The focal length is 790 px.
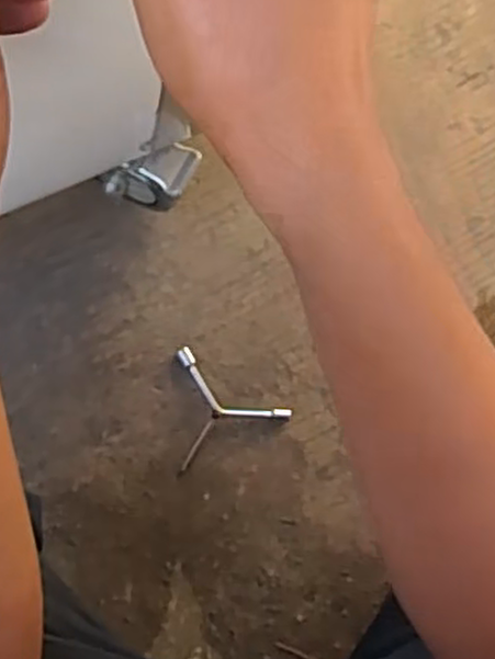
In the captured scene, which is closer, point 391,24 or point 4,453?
point 4,453

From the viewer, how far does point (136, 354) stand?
80.8 cm

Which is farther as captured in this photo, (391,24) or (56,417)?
(391,24)

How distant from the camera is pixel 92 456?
78.5 centimetres

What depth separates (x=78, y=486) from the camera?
77.8 cm

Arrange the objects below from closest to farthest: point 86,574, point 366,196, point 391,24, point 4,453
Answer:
point 366,196
point 4,453
point 86,574
point 391,24

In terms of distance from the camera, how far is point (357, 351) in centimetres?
25.5

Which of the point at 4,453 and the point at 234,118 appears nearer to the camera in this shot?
the point at 234,118

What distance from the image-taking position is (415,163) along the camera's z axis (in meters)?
0.876

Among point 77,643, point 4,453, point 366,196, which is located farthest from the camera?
point 77,643

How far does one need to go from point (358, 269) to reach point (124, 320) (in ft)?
1.966

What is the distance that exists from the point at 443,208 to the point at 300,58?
69.2 cm

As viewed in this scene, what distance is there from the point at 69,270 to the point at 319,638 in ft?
1.533

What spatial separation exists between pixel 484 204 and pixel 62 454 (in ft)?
1.737

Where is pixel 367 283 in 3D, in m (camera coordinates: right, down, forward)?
(0.035, -0.013, 0.238)

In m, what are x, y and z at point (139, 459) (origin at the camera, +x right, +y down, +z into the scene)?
(-0.111, 0.135, 0.797)

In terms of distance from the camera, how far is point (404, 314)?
24.3 cm

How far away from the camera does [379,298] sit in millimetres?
241

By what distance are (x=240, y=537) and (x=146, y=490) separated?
0.111 meters

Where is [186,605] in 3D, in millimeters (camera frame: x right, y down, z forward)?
(-64, 287, 789)

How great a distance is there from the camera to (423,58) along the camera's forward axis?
887 millimetres

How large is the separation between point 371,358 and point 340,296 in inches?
1.00

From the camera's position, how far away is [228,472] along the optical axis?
2.649 feet
